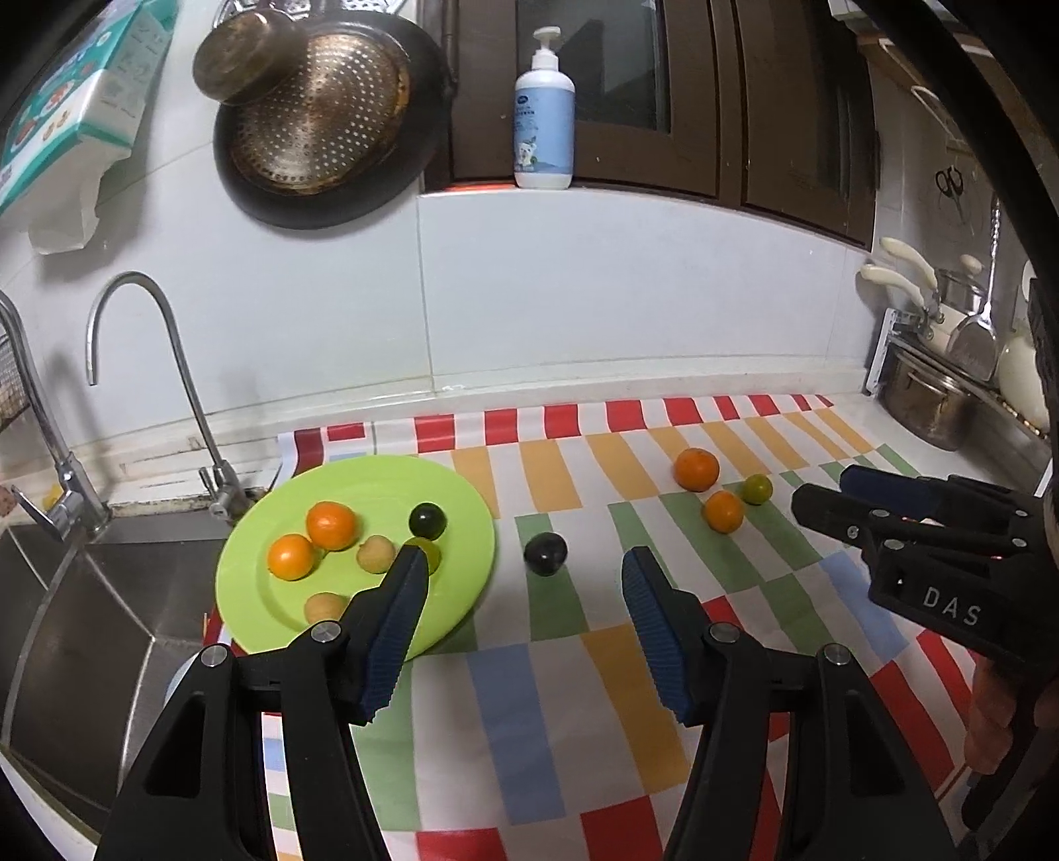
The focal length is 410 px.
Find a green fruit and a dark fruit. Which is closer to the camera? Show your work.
Green fruit: at (755, 489), depth ≈ 32.0 cm
Dark fruit: at (546, 551), depth ≈ 26.6 cm
Depths: 26.6 < 32.0
Answer: dark fruit
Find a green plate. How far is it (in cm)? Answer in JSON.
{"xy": [259, 605], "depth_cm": 22.5}
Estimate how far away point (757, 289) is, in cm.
42.8
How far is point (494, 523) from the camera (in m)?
0.321
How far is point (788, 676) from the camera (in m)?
0.062
